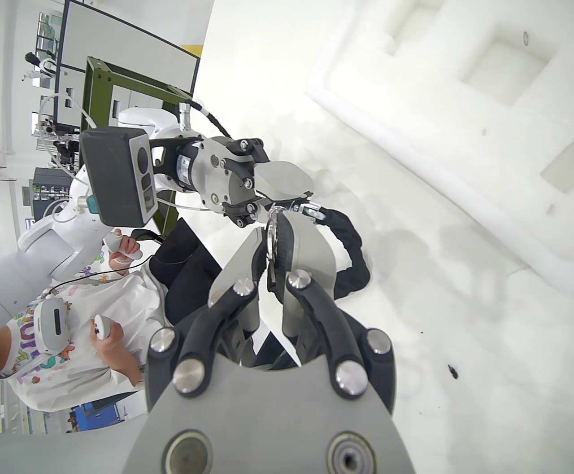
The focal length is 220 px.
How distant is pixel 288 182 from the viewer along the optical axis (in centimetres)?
17.6

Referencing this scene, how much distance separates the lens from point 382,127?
19.8cm

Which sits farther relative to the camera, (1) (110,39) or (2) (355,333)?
(1) (110,39)

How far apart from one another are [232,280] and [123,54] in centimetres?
200.4

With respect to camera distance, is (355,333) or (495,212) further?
(495,212)

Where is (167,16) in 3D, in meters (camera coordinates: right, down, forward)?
(-1.106, -2.177, 1.990)

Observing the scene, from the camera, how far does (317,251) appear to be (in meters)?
0.10

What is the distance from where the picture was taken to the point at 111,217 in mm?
150

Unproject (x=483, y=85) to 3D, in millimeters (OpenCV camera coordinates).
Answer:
(169, -119, 153)

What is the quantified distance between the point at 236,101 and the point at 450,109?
36.1 centimetres

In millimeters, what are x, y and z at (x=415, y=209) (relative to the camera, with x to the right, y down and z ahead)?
(147, -22, 219)

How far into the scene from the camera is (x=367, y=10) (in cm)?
19.5

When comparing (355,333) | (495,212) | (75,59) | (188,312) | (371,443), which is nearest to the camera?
(371,443)

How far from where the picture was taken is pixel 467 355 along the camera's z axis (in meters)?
0.20

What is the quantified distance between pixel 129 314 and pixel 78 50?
5.326 feet

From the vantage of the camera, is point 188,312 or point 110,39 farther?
point 110,39

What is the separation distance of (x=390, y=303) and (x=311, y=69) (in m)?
0.32

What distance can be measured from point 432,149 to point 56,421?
5760 millimetres

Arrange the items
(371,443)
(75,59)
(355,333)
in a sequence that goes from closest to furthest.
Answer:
(371,443) < (355,333) < (75,59)

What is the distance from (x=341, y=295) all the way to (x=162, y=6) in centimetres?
334.2

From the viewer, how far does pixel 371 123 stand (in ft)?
0.67

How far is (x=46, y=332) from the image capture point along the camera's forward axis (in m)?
0.55

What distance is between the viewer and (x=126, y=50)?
1339 millimetres
